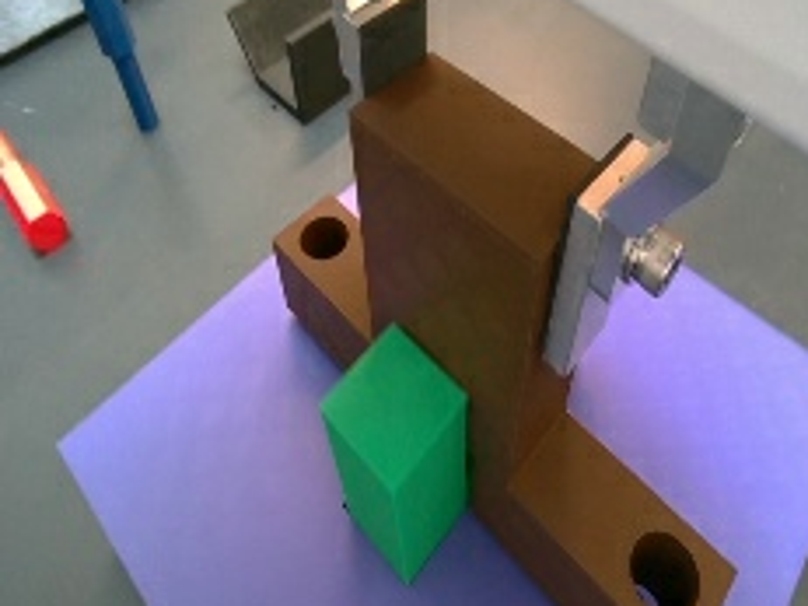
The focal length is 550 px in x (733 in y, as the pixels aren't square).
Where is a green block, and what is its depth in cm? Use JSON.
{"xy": [397, 446], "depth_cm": 15.0}
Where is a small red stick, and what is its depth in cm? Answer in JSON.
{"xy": [29, 197], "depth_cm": 33.5}
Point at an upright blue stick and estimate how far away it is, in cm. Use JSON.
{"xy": [113, 33], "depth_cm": 35.1}
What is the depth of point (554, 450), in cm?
18.0
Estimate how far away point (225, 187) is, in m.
0.366
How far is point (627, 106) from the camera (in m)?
0.400
